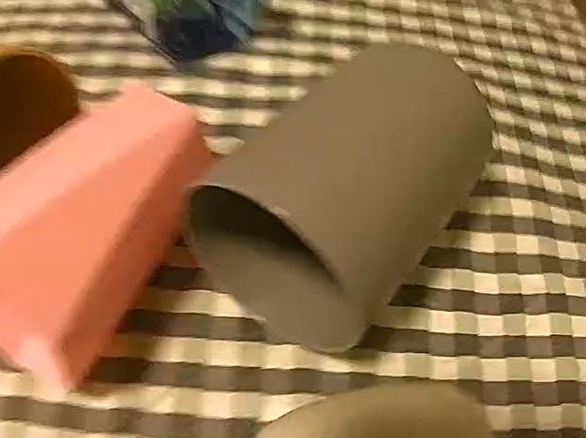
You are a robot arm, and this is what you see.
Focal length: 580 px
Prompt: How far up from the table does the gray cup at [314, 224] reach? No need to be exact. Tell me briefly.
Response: It stands 7 cm high.

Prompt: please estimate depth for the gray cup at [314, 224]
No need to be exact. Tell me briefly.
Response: It's roughly 15 cm from the lens.

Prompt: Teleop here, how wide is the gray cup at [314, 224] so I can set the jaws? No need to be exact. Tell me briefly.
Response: Close to 6 cm.

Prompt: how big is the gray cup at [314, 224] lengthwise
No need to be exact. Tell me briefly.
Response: I'd guess 12 cm.

